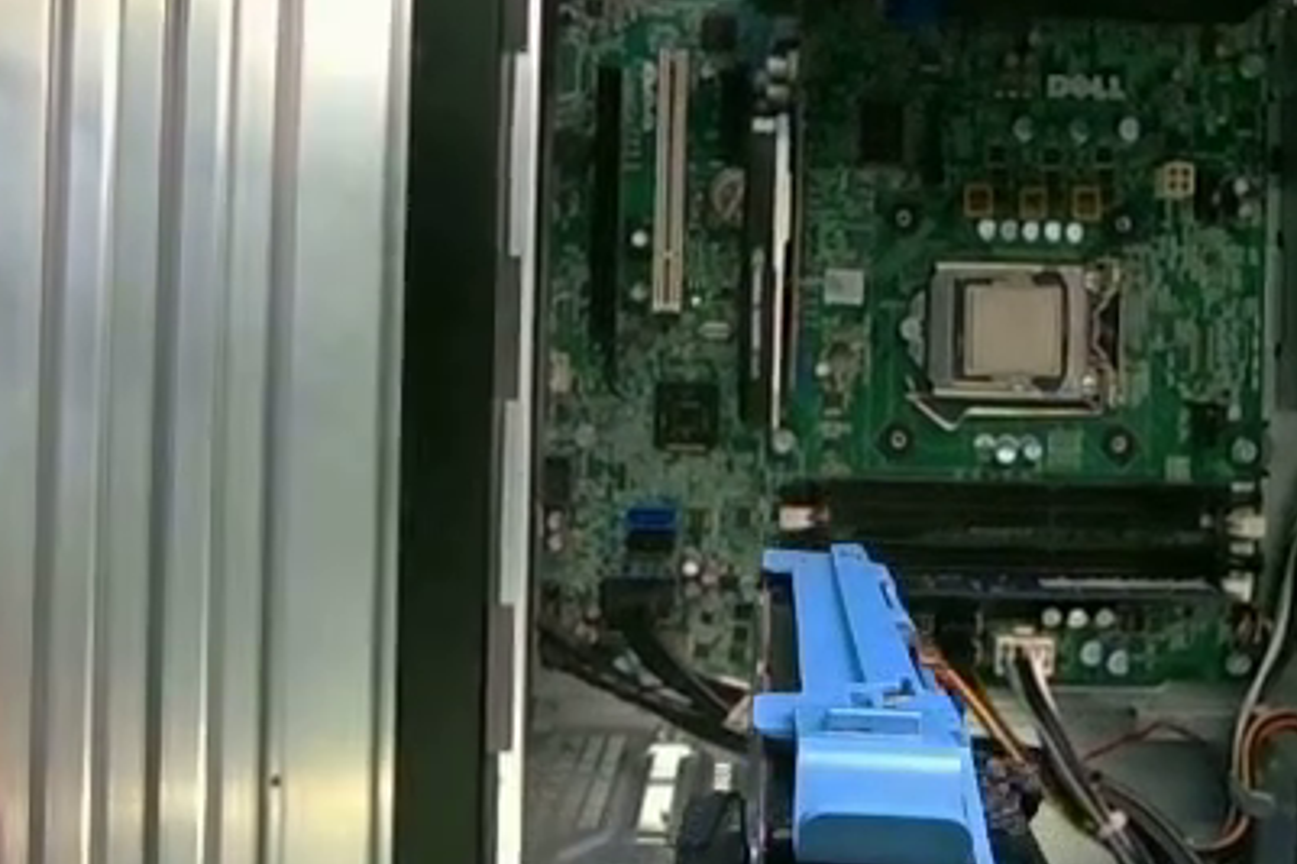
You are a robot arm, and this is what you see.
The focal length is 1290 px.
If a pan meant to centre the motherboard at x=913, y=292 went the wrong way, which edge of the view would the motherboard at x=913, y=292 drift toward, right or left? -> right
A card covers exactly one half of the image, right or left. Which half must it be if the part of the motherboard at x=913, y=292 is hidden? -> right
